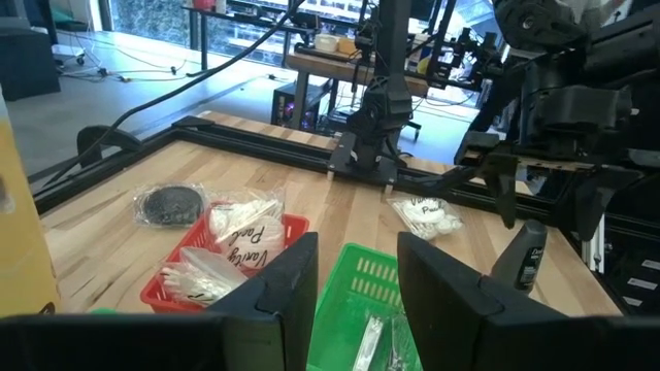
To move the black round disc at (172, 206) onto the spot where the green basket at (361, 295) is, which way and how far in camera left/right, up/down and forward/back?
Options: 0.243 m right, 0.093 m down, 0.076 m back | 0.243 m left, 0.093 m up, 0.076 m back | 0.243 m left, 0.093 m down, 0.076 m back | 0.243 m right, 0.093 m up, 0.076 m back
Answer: 0.243 m right, 0.093 m down, 0.076 m back
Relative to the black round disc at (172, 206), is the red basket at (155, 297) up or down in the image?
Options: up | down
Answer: down
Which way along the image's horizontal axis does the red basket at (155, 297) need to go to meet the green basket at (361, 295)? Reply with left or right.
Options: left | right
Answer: right
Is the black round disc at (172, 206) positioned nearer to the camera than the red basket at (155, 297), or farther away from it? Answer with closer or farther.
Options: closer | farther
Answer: farther
